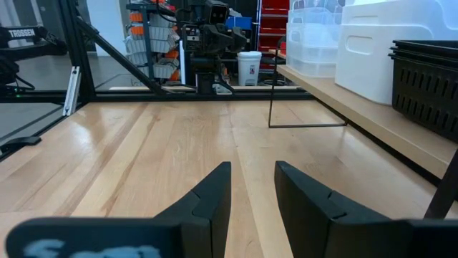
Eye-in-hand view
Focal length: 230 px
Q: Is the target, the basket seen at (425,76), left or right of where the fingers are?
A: right
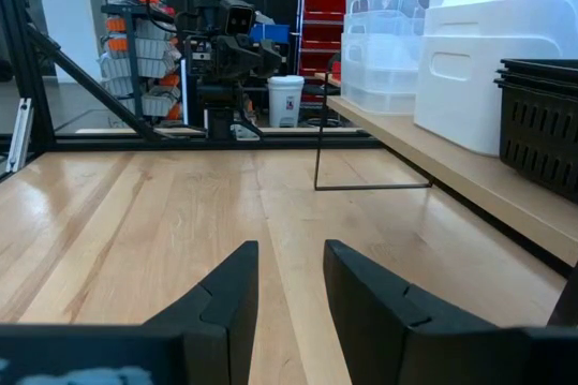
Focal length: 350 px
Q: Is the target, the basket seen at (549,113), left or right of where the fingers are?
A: right
